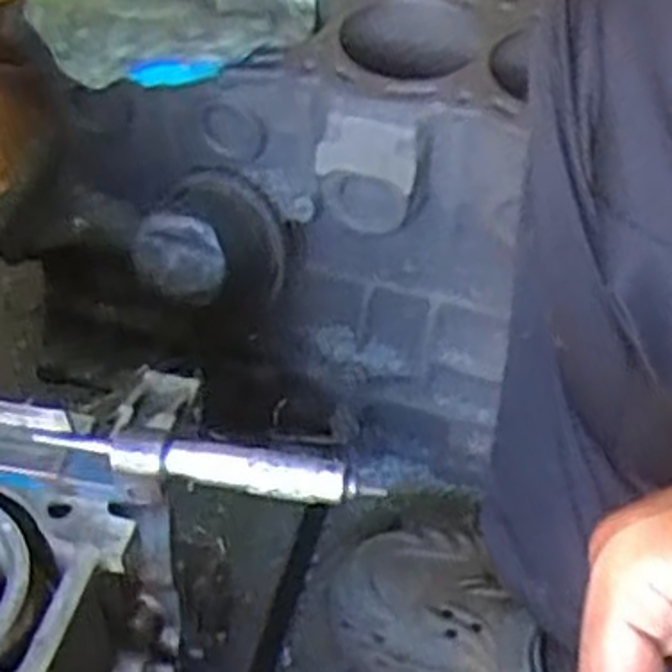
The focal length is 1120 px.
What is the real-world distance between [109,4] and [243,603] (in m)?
0.38

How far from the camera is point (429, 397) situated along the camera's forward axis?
2.486 feet

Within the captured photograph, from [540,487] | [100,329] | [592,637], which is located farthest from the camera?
[100,329]

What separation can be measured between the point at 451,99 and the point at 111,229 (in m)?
0.27

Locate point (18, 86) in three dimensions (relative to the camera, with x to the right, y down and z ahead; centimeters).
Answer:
(-24.2, -19.0, 85.6)

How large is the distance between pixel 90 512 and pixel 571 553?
241 mm

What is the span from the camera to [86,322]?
84.2 cm

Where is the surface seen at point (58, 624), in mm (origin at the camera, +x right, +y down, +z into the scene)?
(-107, 111, 426)

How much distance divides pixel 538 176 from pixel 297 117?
219 millimetres

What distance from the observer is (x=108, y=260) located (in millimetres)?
803

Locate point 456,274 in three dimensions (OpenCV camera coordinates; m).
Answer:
(0.076, -0.039, 0.710)

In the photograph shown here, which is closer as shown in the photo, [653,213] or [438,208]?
[653,213]

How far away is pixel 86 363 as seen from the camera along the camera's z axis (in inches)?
33.14

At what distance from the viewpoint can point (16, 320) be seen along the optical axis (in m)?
0.90

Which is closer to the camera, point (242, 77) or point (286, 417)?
point (242, 77)

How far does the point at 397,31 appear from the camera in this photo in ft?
2.28

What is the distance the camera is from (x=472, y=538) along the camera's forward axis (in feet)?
2.29

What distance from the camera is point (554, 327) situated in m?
0.48

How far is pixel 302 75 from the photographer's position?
66.8cm

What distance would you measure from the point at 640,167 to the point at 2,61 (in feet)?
1.93

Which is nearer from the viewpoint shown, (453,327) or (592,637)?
(592,637)

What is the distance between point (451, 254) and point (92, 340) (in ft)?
0.97

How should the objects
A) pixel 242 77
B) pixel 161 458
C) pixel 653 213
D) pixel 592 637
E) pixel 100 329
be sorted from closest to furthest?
pixel 592 637
pixel 653 213
pixel 161 458
pixel 242 77
pixel 100 329
